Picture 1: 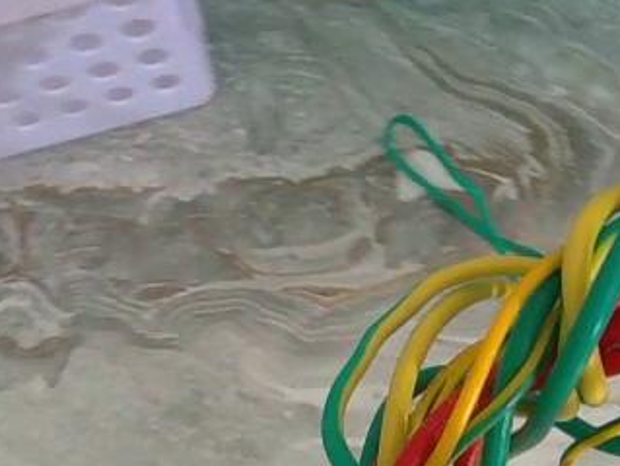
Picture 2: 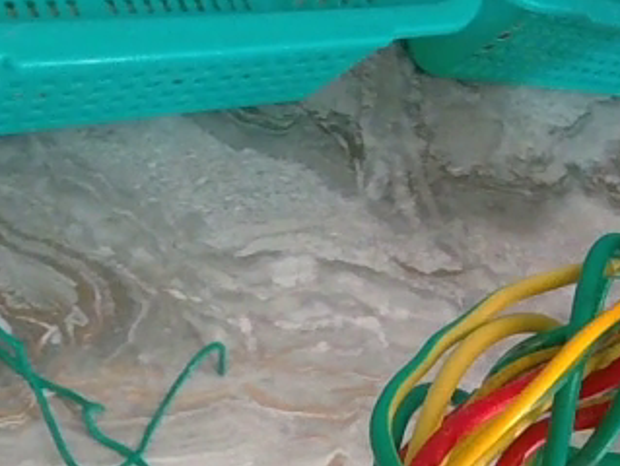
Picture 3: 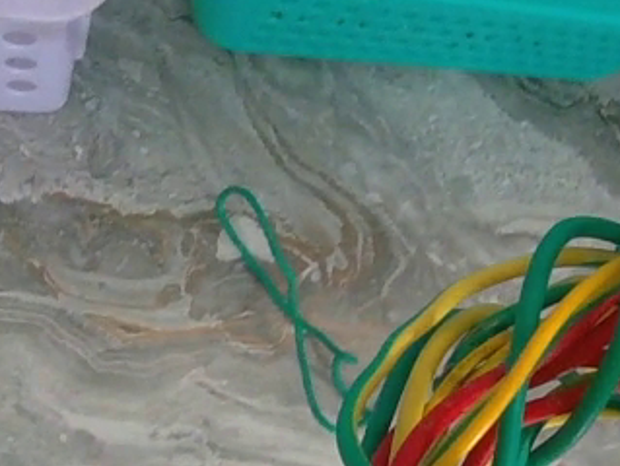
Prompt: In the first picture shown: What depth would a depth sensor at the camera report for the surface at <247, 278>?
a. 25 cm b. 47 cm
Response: a. 25 cm

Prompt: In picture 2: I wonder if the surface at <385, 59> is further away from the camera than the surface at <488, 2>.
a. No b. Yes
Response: b. Yes

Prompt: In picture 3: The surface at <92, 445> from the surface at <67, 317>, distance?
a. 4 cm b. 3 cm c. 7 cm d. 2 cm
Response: a. 4 cm

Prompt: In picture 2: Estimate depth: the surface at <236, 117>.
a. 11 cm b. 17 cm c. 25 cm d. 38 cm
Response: d. 38 cm

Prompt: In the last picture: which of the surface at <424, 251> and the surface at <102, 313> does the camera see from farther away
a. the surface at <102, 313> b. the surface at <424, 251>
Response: b. the surface at <424, 251>

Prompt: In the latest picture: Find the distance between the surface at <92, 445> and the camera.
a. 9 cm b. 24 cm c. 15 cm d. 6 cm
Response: b. 24 cm

